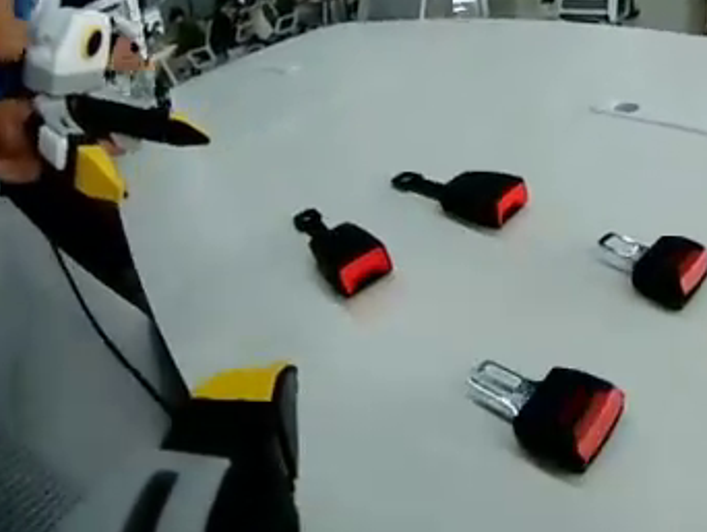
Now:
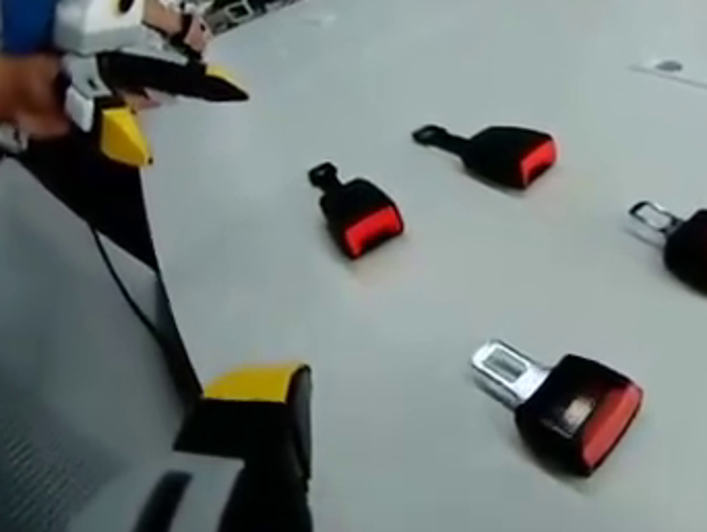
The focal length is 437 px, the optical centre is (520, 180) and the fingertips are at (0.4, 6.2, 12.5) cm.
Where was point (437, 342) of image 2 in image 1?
[433, 367]
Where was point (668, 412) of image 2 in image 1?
[650, 415]
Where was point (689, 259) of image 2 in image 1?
[654, 281]
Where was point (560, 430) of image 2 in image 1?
[553, 432]
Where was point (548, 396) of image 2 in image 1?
[539, 405]
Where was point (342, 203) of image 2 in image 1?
[331, 246]
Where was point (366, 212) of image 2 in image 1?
[357, 253]
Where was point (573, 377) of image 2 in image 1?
[561, 386]
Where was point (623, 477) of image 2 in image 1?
[611, 473]
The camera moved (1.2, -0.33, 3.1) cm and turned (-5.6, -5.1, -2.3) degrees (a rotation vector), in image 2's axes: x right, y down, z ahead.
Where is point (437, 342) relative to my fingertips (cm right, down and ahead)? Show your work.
In image 1: (433, 367)
Lens distortion: too large to triangulate
Depth ≈ 24.3 cm
Right of the camera ≈ -4.9 cm
Down from the camera ≈ 9.6 cm
From the fingertips = (right, down, depth) - fingertips = (-4.9, 9.6, 24.3) - (0.4, 6.2, 12.5) = (-5.3, 3.4, 11.8) cm
Between the fingers? no
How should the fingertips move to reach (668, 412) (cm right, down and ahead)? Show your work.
In image 1: (650, 415)
Lens distortion: large, but it has little effect on this depth
Corrected for the turn = (650, 415) rotated by (5.6, 5.1, 2.3) degrees = (678, 374)
Shift in y = 374 - 412 = -38 px
Pixels from centre = 374 - 180 = 194 px
Depth = (focal length × move down - pixels from centre × move ahead) / shift = (437 × (-0.33) - 194 × 3.1) / (-38) = (-144.21 - 601.4) / (-38) = -745.61 / (-38) = 19.6 cm
Right of the camera ≈ 7.7 cm
Down from the camera ≈ 12.1 cm
From the fingertips = (right, down, depth) - fingertips = (7.7, 12.1, 19.6) - (0.4, 6.2, 12.5) = (7.3, 5.9, 7.1) cm
Between the fingers? no
